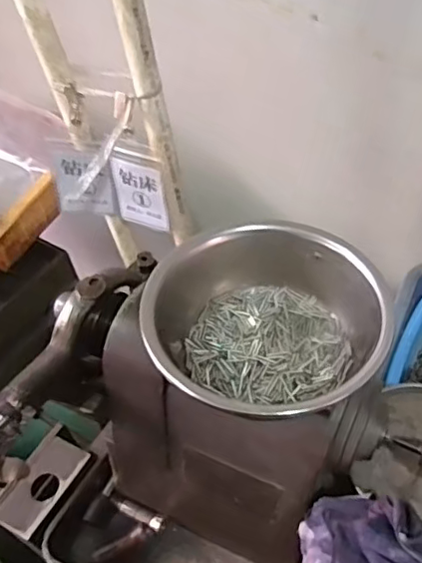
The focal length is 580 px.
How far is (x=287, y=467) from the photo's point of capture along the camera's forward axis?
474mm

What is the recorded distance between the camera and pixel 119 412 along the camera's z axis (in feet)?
1.807

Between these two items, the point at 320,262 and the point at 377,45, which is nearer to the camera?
the point at 320,262

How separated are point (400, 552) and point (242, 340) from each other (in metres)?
0.198

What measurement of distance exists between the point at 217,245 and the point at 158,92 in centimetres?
19.1

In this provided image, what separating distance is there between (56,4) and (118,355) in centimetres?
70.4

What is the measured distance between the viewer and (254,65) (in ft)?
2.696

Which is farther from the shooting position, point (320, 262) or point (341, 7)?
point (341, 7)

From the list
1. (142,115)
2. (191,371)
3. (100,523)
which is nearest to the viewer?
(191,371)

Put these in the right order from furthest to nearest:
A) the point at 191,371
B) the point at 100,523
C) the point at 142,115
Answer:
the point at 100,523 → the point at 142,115 → the point at 191,371

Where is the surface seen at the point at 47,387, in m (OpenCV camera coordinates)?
(-0.144, 0.096, 0.525)

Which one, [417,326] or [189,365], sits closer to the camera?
[189,365]

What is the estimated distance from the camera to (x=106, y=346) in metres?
0.505

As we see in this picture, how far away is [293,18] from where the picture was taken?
0.764 meters

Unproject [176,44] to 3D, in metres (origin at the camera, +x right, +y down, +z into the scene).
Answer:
(-0.044, -0.322, 0.843)

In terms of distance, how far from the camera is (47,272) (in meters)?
0.931

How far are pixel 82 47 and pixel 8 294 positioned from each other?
44.2 cm

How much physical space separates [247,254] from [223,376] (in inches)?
3.93

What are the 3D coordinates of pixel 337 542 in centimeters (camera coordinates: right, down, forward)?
(9.7, 20.1, 42.1)

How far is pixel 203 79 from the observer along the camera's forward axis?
0.865m

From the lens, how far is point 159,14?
2.677ft

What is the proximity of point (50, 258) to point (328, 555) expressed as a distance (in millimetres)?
660

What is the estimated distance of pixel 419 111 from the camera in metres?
0.743
